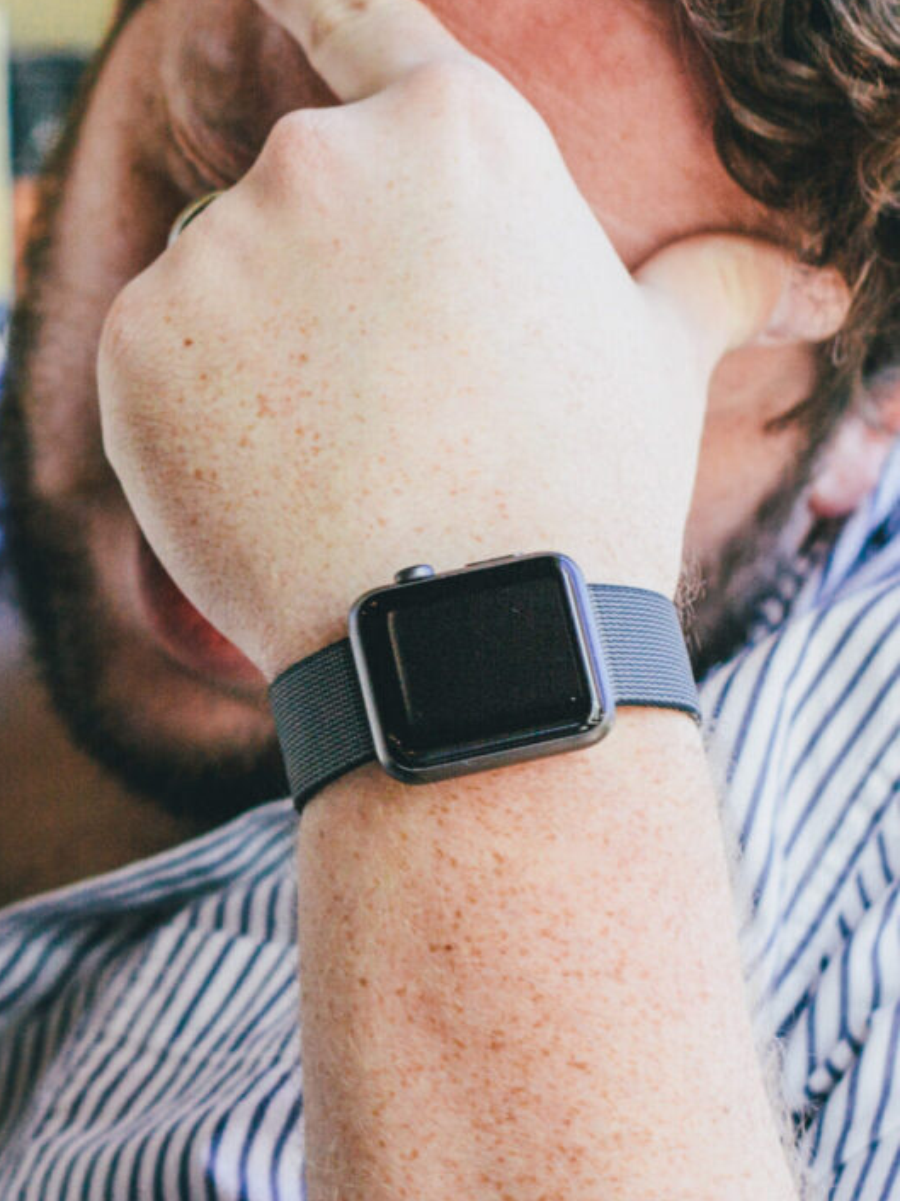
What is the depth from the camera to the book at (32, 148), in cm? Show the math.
Edge pixels: (89, 57), (16, 277)
True size across the view ≈ 36.2 cm
Size in the image = √((89 − 16)² + (277 − 57)²) = 232 px
Focal length ≈ 1320 px
Distance from the camera = focal length × true size ÷ size in the image = 1320 × 36.2 ÷ 232 = 206.0 cm
